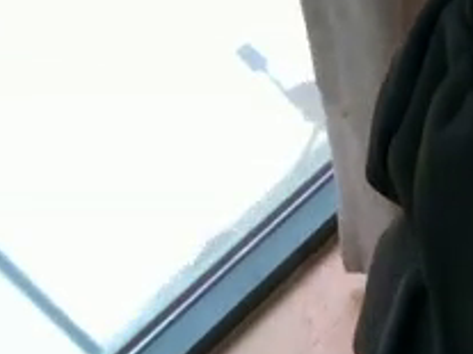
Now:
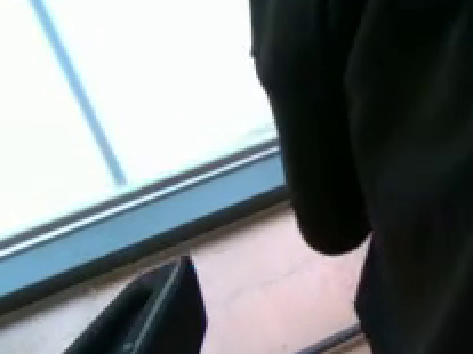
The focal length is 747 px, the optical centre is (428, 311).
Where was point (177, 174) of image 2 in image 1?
[155, 316]
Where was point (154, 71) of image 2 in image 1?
[101, 231]
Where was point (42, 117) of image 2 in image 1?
[15, 312]
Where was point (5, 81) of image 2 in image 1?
out of view
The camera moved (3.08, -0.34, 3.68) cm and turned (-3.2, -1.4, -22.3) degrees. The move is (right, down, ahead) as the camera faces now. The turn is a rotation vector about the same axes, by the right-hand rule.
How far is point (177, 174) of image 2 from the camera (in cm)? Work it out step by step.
In image 1: (155, 316)
Lens distortion: small
With the camera's turn undone = (155, 316) rotated by (3.2, 1.4, 22.3) degrees = (200, 175)
Shift in x = 200 - 177 = 23 px
Pixels from centre = 200 - 428 = -228 px
Depth = (focal length * move right - pixels from centre * move ahead) / shift = (747 * 3.08 - (-228) * 3.68) / 23 = (2300.76 - (-839.04)) / 23 = 3139.8 / 23 = 136.5 cm
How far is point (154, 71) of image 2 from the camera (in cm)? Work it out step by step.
In image 1: (101, 231)
Lens distortion: small
With the camera's turn undone = (101, 231) rotated by (3.2, 1.4, 22.3) degrees = (181, 75)
Shift in x = 181 - 154 = 27 px
Pixels from centre = 181 - 428 = -247 px
Depth = (focal length * move right - pixels from centre * move ahead) / shift = (747 * 3.08 - (-247) * 3.68) / 27 = (2300.76 - (-908.96)) / 27 = 3209.72 / 27 = 118.9 cm
